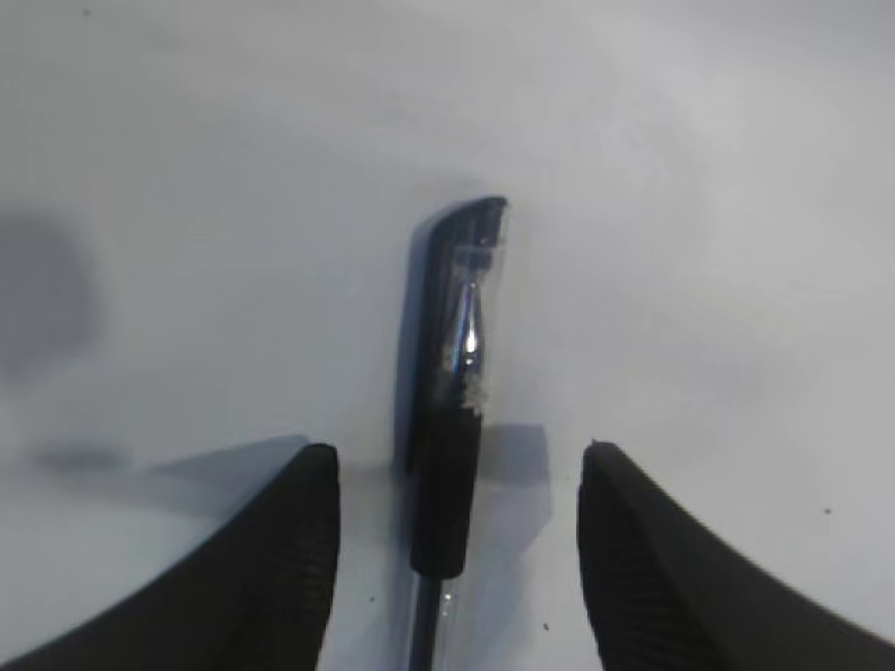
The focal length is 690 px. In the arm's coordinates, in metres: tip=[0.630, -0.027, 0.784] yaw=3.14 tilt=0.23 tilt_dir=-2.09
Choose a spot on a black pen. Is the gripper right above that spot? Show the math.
Black pen: pixel (455, 406)
Spot straight below the gripper: (461, 491)
Gap right in the picture ≈ -0.001 m
Gap up in the picture ≈ 0.016 m
Picture right, in the arm's axes = (cos(yaw), sin(yaw)) = (cos(3.14), sin(3.14)) = (-1.000, 0.002)
Picture up, in the arm's axes = (-sin(yaw), cos(yaw)) = (-0.002, -1.000)
Move = gap right * picture right + gap up * picture up = -0.001 * (-1.000, 0.002) + 0.016 * (-0.002, -1.000) = (0.001, -0.016) m
New position = tip + move = (0.630, -0.027) + (0.001, -0.016) = (0.631, -0.043) m
Distance to move = sqrt(0.001^2 + (-0.016)^2) = 0.016 m
Lined up (within 0.02 m)? 0.016 < 0.02, so yes
